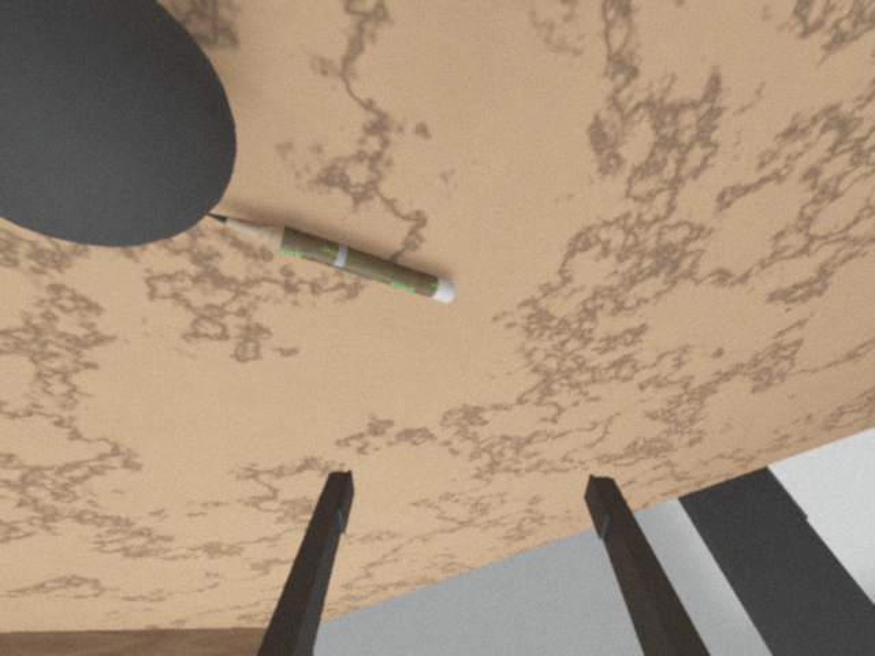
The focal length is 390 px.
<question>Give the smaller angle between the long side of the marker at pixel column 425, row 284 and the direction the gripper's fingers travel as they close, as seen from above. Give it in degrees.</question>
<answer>31</answer>
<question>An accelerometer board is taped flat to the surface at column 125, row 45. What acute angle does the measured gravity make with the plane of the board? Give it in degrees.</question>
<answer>28</answer>
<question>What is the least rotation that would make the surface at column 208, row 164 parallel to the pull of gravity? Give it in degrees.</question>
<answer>27</answer>
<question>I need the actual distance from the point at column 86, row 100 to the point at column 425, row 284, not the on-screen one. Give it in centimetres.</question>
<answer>13.7</answer>
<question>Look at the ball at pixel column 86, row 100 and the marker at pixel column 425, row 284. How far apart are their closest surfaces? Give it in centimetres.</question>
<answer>1.9</answer>
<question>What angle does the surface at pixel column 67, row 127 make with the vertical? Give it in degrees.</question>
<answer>67</answer>
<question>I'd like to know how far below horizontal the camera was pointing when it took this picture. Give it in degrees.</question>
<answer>42</answer>
